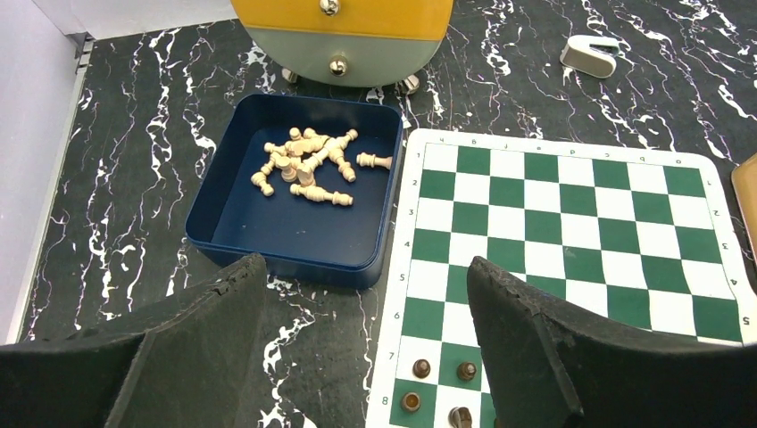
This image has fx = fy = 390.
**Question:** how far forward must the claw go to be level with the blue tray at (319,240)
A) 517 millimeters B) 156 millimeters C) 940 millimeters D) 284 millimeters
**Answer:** B

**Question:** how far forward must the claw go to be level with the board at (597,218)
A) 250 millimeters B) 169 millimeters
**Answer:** B

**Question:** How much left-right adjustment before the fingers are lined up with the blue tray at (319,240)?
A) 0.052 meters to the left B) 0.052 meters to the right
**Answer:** A

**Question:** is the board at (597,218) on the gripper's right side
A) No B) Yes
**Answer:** B

